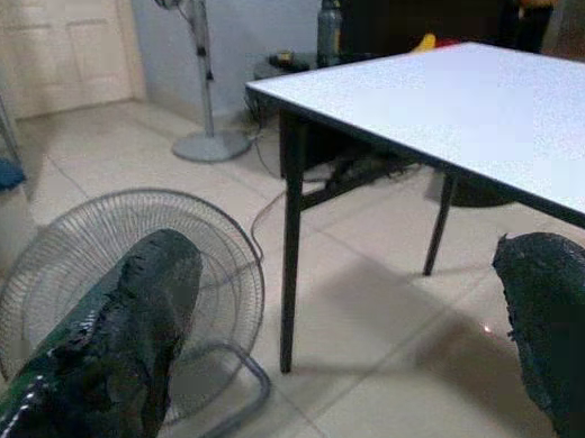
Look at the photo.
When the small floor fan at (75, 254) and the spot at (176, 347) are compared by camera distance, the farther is the small floor fan at (75, 254).
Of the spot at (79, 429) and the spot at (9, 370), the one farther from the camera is the spot at (9, 370).
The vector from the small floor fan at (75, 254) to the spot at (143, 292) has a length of 69.1 centimeters.
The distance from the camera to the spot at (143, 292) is 7.5 centimeters.
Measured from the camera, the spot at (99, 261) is 72.7 centimeters away.
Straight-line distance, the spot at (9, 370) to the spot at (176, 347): 70.2 centimeters.
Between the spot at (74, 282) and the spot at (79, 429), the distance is 71.7 centimeters.
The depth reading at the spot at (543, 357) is 8.2 centimeters.
